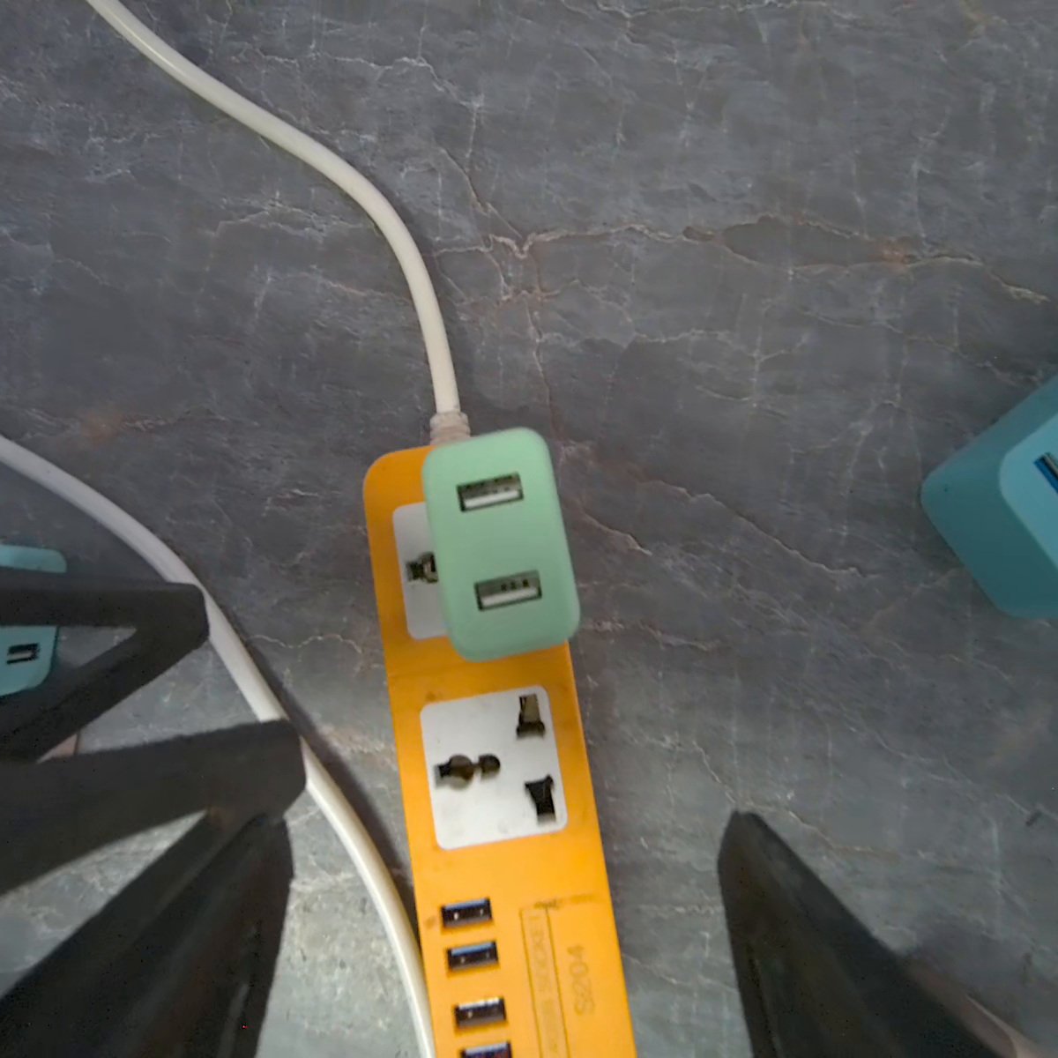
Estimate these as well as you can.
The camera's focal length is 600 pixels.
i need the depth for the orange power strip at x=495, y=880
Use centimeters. 15.0 cm
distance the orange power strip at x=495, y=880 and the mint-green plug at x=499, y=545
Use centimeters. 8.9 cm
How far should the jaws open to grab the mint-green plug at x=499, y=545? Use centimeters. 2.5 cm
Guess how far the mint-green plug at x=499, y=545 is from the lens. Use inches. 4.5 in
